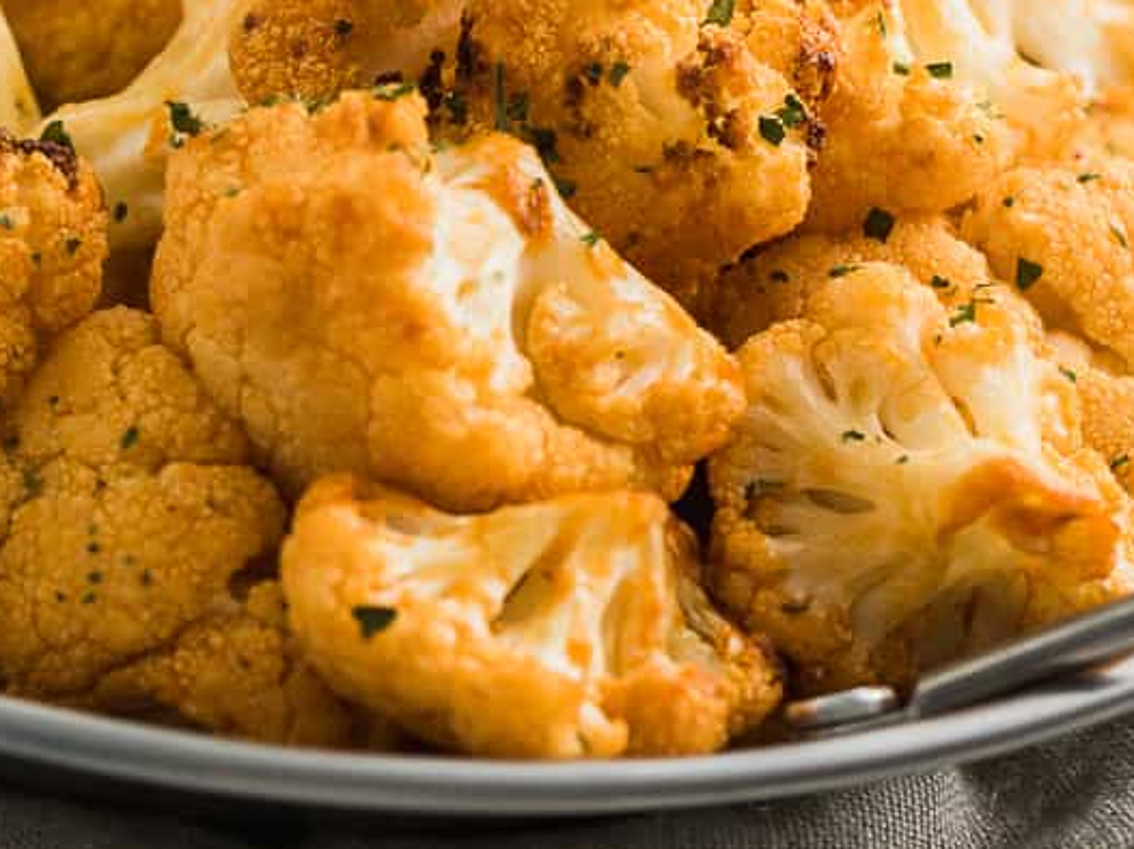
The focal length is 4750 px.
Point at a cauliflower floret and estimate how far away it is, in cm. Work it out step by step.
Pixel: (423, 313)
Edge pixels: (171, 205), (718, 438)
Apparent size = sqrt((718 - 171)^2 + (438 - 205)^2) = 595 px
Physical size ≈ 4.7 cm
Distance = focal length * physical size / apparent size = 4750 * 4.7 / 595 = 37.5 cm
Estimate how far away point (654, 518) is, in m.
0.371
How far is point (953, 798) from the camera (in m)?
0.390
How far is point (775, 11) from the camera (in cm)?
39.1
